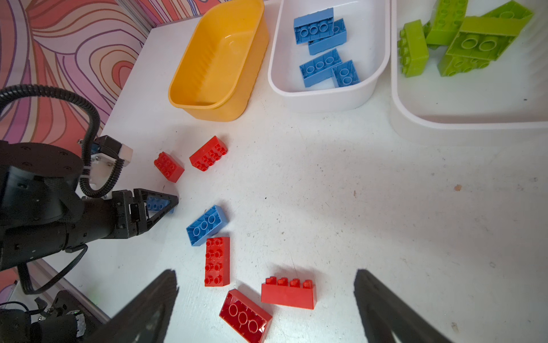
A curtain drawn across the picture starting from the left side would cover which first, the red lego at x=214, y=149 or the blue studded plastic brick at x=312, y=26? The red lego.
In the picture, if the blue studded plastic brick at x=312, y=26 slid a little to the left, would the sideways gap between the blue studded plastic brick at x=312, y=26 and the red lego at x=214, y=149 widen? No.
